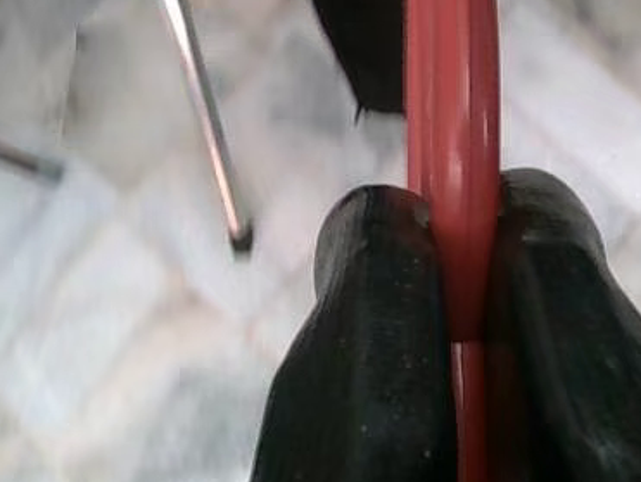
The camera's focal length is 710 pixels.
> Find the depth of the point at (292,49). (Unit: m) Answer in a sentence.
Looking through the camera, the point at (292,49) is about 0.987 m away.
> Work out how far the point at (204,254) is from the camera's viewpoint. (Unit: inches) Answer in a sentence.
From where the picture was taken, the point at (204,254) is about 35.9 in away.
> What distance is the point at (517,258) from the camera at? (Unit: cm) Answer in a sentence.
From the lens, the point at (517,258) is about 7.0 cm away.
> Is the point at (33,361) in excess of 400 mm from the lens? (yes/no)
Yes
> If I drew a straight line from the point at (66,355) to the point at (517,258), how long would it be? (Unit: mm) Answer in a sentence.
As the crow flies, the point at (66,355) to the point at (517,258) is 923 mm.
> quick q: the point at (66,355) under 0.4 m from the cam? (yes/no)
No
